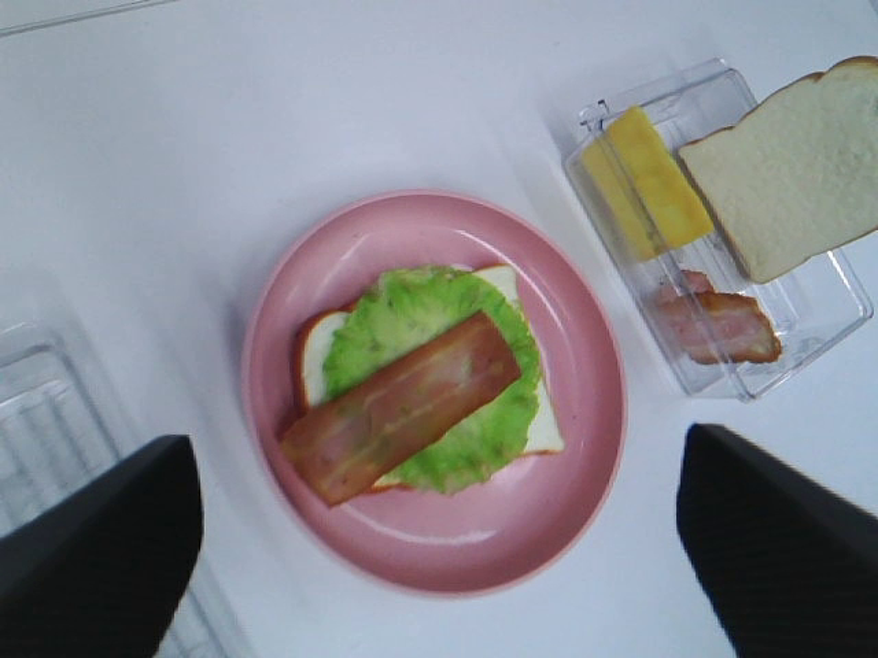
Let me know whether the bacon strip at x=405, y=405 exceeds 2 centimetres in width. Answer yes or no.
Yes.
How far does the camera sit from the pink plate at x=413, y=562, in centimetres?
Approximately 33.6 centimetres.
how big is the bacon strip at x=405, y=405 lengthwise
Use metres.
Roughly 0.123 metres at its longest.
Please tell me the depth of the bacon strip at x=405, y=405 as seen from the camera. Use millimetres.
Roughly 329 millimetres.
